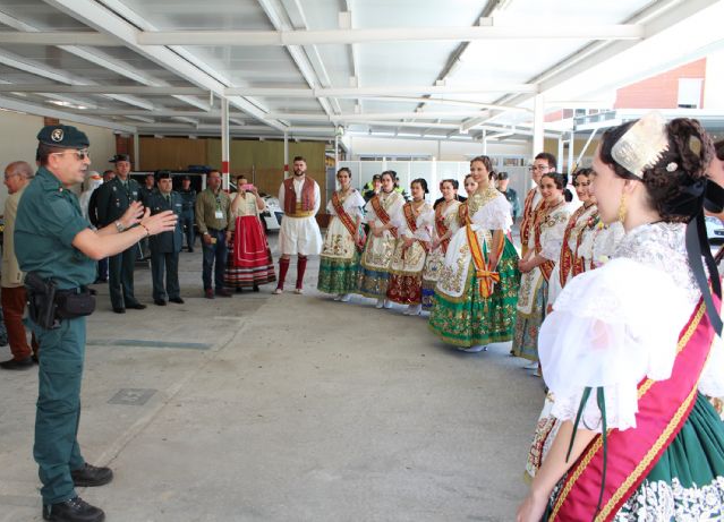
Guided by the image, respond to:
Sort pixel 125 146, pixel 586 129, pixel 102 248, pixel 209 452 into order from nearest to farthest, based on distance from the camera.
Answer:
pixel 102 248
pixel 209 452
pixel 586 129
pixel 125 146

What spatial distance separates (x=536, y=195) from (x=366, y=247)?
2246 mm

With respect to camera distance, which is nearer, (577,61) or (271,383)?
(271,383)

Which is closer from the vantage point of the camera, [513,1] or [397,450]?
[397,450]

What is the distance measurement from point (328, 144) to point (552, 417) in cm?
1720

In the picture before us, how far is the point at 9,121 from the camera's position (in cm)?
1169

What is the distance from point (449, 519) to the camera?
8.38 ft

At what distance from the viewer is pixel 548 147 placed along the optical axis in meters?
21.2

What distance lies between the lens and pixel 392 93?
8.87 metres

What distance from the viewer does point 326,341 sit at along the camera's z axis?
541 centimetres

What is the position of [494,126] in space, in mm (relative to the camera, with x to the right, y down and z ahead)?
(3194, -3250, 14883)

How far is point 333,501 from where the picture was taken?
8.81 feet

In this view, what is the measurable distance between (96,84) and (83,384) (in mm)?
6850

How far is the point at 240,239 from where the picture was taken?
7455mm

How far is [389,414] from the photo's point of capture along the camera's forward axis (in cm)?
369

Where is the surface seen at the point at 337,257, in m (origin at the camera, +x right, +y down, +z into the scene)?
(-0.29, -0.04, 7.15)

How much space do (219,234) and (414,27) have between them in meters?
3.29

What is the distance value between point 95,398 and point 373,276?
11.8ft

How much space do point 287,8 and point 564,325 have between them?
4.82 meters

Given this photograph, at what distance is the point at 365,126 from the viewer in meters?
17.8

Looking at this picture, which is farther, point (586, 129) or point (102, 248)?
point (586, 129)

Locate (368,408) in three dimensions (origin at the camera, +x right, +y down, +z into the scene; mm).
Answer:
(42, 906, 3802)

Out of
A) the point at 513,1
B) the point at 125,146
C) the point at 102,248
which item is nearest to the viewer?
the point at 102,248
